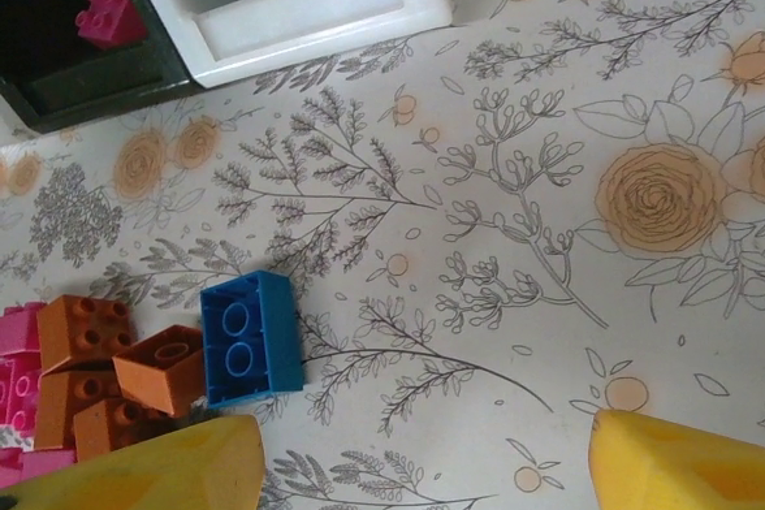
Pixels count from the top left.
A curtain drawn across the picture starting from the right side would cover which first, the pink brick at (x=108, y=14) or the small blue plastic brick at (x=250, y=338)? the small blue plastic brick
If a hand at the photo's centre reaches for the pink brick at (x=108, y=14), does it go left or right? left
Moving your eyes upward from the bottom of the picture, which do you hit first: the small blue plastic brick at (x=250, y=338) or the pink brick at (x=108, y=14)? the small blue plastic brick
